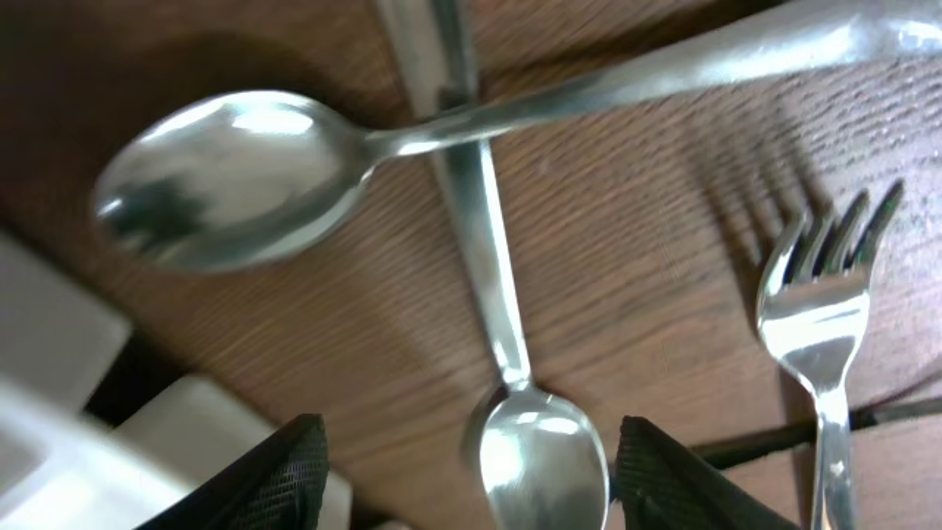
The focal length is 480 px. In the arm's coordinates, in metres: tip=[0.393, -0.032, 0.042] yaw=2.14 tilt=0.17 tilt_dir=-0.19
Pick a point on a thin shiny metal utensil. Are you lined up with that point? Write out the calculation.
Thin shiny metal utensil: at (813, 311)
Spot straight below the gripper: (487, 297)
Gap right in the image: about 0.085 m
Gap up in the image: about 0.004 m
Image right, in the arm's axes = (cos(yaw), sin(yaw)) = (cos(2.14), sin(2.14)) = (-0.539, 0.842)
Image up, in the arm's axes = (-sin(yaw), cos(yaw)) = (-0.842, -0.539)
Move = gap right * image right + gap up * image up = 0.085 * (-0.539, 0.842) + 0.004 * (-0.842, -0.539) = (-0.049, 0.069) m
Goal = tip + move = (0.393, -0.032) + (-0.049, 0.069) = (0.344, 0.037) m
Length of the move = sqrt((-0.049)^2 + 0.069^2) = 0.085 m
Lined up (within 0.02 m)? 0.085 >= 0.02, so no
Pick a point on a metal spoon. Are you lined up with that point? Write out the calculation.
Metal spoon: at (230, 186)
Spot straight below the gripper: (487, 297)
Gap right in the image: about -0.063 m
Gap up in the image: about 0.033 m
Image right, in the arm's axes = (cos(yaw), sin(yaw)) = (cos(2.14), sin(2.14)) = (-0.539, 0.842)
Image up, in the arm's axes = (-sin(yaw), cos(yaw)) = (-0.842, -0.539)
Move = gap right * image right + gap up * image up = -0.063 * (-0.539, 0.842) + 0.033 * (-0.842, -0.539) = (0.006, -0.071) m
Goal = tip + move = (0.393, -0.032) + (0.006, -0.071) = (0.399, -0.103) m
Length of the move = sqrt(0.006^2 + (-0.071)^2) = 0.071 m
Lined up (within 0.02 m)? 0.071 >= 0.02, so no
